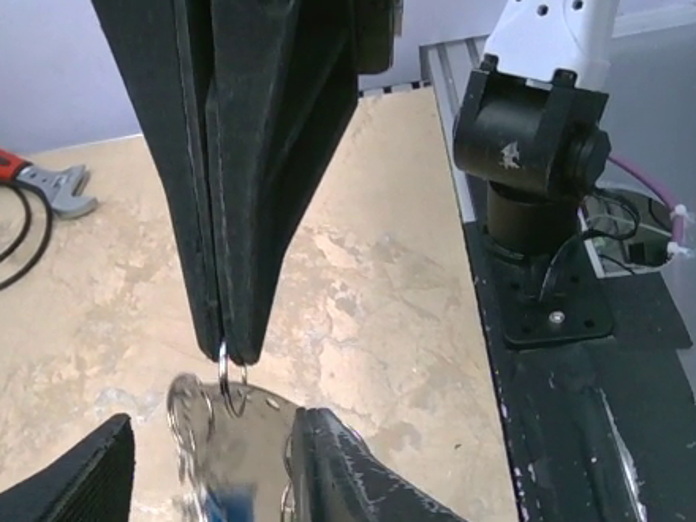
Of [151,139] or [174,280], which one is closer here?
[151,139]

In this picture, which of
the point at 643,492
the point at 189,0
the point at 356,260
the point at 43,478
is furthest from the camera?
the point at 356,260

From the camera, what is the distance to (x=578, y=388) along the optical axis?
45.1 cm

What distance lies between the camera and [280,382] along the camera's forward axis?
1.596 ft

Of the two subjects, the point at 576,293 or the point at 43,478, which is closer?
the point at 43,478

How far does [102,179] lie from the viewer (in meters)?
0.691

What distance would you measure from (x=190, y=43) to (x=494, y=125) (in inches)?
13.12

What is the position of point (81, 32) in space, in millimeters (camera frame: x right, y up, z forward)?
(-284, 243, 707)

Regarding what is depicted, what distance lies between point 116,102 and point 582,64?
1.782 ft

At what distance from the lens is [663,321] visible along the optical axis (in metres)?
0.477

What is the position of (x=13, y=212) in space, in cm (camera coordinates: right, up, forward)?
(-34.8, 5.1, 67.3)

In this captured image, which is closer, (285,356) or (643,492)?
(643,492)

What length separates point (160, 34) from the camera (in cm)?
12.4

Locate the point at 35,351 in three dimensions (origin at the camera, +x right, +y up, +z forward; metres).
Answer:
(-0.262, -0.076, 0.537)

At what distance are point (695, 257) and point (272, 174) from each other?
44.9cm

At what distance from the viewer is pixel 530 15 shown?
420 millimetres

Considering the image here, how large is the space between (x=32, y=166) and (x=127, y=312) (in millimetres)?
266

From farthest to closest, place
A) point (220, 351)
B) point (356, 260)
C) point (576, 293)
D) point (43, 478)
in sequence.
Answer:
point (356, 260)
point (576, 293)
point (220, 351)
point (43, 478)

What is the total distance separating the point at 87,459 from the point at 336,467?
41mm

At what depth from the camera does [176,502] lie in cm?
42.9

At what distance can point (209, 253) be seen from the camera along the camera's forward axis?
13.9 cm

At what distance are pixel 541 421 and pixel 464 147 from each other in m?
0.180

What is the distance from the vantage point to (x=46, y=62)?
2.389ft
